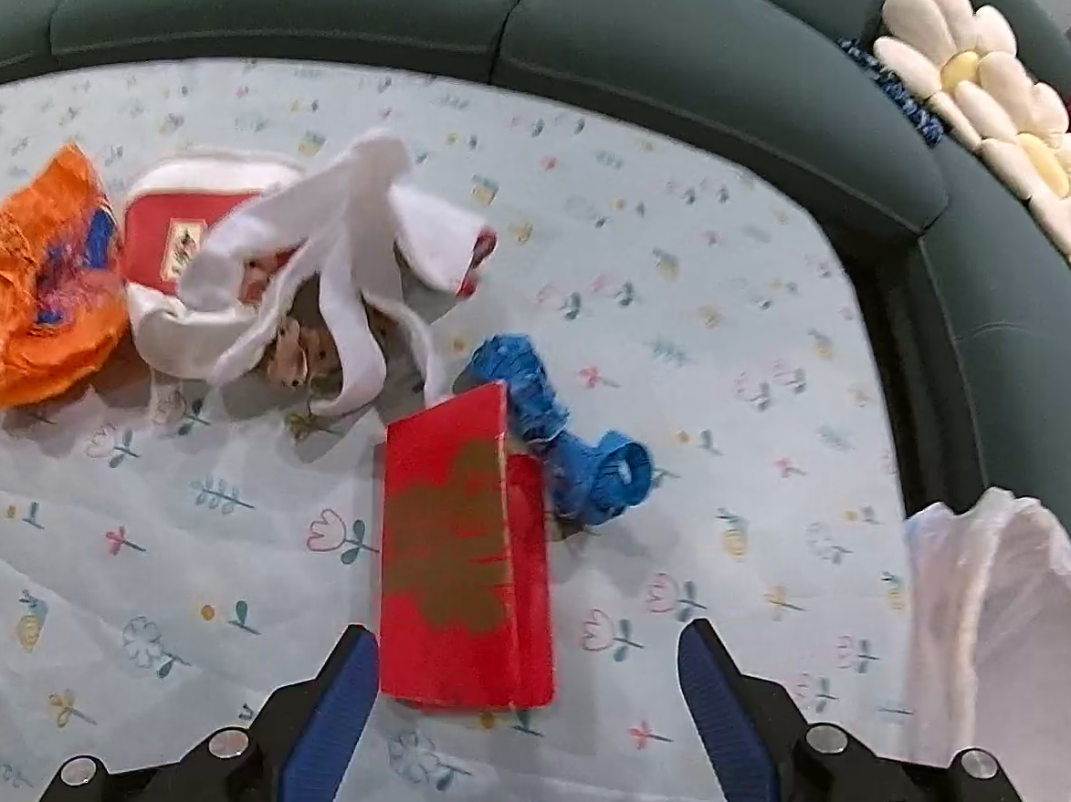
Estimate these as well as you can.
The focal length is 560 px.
Prompt: Estimate the red packet's real width, not how big it looks in the image.
Response: 5.4 centimeters.

Prompt: Is the red packet or is the crumpled blue wrapper the farther one from the camera?
Response: The crumpled blue wrapper.

Prompt: What distance separates the crumpled blue wrapper at (569,447) from the tabletop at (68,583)?
Response: 18.6 centimeters.

